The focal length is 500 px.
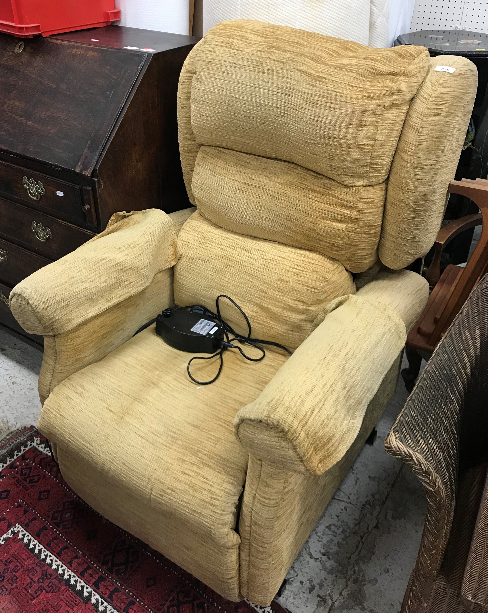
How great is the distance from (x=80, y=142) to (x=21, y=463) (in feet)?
2.89

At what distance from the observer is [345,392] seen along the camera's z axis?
84 cm

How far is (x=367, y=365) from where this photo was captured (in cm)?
91

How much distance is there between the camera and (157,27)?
1559mm

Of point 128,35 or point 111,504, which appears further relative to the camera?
point 128,35

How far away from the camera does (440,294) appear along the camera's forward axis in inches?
54.6

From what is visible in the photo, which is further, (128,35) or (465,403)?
(128,35)

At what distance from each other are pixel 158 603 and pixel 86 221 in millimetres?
913

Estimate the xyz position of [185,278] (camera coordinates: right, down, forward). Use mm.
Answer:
(-152, -73, 1313)

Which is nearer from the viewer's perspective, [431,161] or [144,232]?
[431,161]

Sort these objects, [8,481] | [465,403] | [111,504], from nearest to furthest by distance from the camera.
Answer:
[465,403] → [111,504] → [8,481]

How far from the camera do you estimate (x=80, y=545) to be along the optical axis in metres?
1.20

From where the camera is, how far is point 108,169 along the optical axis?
123 centimetres

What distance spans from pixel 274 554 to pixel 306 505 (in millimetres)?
126

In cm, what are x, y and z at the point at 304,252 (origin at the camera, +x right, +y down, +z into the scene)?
(14, -13, 119)

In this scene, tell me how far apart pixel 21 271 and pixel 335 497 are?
1.14 metres

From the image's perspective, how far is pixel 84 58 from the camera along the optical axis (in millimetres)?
1305

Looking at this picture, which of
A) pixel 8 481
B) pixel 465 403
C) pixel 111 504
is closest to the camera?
pixel 465 403

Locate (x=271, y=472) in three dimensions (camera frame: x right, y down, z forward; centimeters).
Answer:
(5, 28, 83)

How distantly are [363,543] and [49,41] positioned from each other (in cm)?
154

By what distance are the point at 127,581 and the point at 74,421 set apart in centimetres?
40

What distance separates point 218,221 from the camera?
129 centimetres

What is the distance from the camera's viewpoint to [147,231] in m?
1.23
